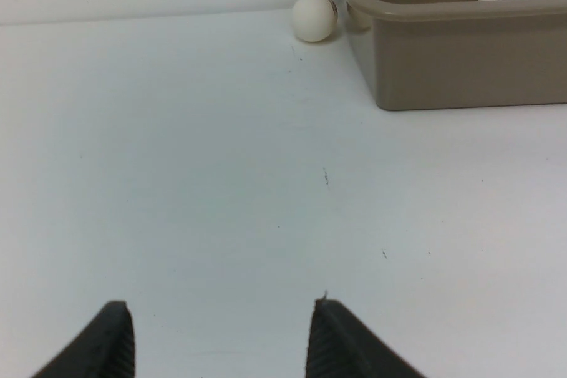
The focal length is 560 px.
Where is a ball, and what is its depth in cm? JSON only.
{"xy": [315, 7], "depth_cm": 49.4}
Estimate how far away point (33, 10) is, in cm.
57.1
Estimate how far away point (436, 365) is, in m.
0.27
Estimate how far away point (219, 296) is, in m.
0.30
